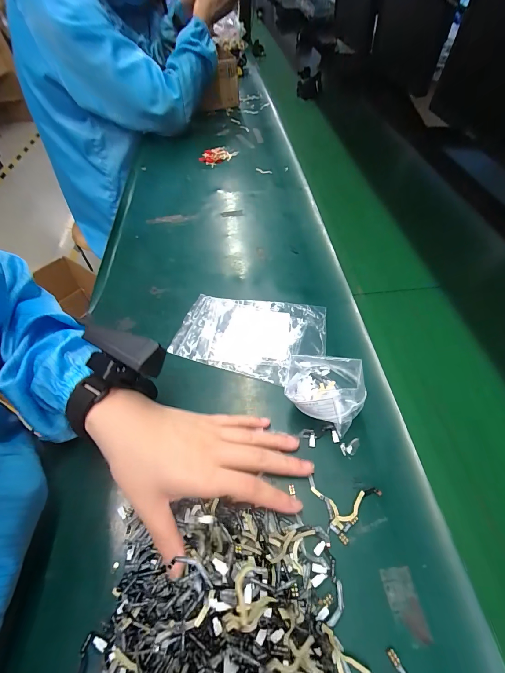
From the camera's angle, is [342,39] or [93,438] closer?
[93,438]

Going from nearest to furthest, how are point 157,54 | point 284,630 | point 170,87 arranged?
point 284,630, point 170,87, point 157,54

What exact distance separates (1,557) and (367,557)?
0.258 m

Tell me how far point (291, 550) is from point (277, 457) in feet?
0.231

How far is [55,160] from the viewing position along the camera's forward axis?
82.7cm

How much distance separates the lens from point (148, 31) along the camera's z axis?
1012mm

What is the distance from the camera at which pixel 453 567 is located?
231 millimetres

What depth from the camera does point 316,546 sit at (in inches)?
9.41

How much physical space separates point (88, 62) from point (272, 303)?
740mm

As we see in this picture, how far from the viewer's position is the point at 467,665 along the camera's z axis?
19.9cm

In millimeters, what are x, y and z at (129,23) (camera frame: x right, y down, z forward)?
(-381, -976, 923)

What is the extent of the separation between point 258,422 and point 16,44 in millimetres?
965

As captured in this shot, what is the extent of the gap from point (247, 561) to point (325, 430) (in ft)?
0.431

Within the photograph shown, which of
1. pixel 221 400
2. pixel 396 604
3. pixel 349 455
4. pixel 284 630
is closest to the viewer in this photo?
pixel 284 630

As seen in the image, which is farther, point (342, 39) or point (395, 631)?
point (342, 39)

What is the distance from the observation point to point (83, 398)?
24.4 centimetres

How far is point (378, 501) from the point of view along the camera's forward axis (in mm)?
257

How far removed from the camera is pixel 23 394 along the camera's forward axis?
0.252m

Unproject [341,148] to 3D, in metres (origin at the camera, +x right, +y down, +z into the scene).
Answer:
(0.269, -0.567, 0.895)

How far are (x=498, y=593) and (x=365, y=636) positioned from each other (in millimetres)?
139

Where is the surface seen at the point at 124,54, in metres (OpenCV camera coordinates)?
(-0.277, -0.609, 0.641)

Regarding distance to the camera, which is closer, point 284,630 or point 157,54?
point 284,630

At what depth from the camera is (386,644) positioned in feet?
0.677
